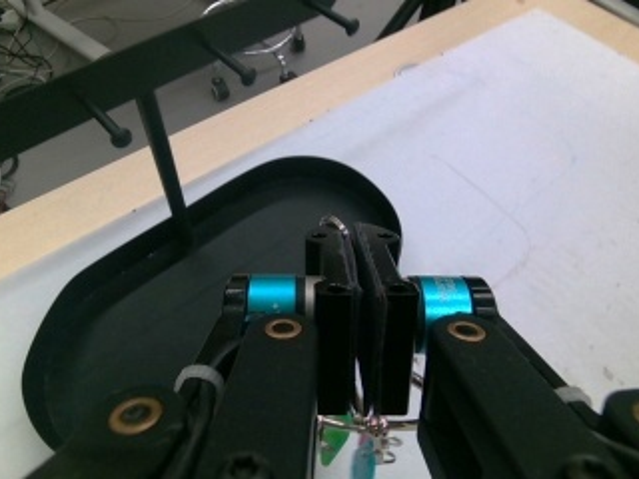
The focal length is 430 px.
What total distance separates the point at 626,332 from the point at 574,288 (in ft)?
0.16

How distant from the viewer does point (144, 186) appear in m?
0.41

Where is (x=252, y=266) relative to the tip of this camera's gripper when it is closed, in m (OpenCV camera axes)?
(-0.061, 0.016, 0.237)

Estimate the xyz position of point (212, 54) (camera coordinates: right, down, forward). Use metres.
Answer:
(-0.055, -0.096, 0.221)

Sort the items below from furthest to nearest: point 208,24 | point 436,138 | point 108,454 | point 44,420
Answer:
point 436,138 > point 44,420 > point 208,24 > point 108,454

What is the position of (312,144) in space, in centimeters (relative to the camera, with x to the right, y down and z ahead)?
(-0.7, -9.5, 43.3)

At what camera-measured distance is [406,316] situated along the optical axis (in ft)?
0.27

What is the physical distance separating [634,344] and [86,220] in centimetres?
46.8

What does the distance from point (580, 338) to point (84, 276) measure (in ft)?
1.24

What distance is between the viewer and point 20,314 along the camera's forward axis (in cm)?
31.6

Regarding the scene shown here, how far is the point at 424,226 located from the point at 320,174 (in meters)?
0.10

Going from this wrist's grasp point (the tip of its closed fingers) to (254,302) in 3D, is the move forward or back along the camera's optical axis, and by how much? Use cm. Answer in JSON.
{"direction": "back", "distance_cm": 2.8}

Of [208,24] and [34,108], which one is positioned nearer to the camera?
[34,108]

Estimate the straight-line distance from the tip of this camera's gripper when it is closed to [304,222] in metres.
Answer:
0.27

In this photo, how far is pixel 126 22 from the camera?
61.84 inches

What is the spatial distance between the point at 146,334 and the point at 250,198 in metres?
0.14

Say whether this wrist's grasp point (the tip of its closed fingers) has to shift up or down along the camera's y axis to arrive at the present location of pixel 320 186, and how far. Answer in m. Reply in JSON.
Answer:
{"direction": "up", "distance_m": 0.055}

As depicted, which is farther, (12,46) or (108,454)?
(12,46)

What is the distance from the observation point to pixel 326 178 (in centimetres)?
39.9

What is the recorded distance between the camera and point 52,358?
0.29 m

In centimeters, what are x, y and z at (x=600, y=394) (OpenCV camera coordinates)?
(20.3, 11.2, 31.9)

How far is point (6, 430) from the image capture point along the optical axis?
0.900 feet

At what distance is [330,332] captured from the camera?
0.08 metres

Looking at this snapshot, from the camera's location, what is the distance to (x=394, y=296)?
0.08 meters

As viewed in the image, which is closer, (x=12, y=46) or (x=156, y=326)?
(x=156, y=326)

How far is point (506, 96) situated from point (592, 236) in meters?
0.19

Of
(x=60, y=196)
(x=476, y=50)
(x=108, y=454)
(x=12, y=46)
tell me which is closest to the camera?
(x=108, y=454)
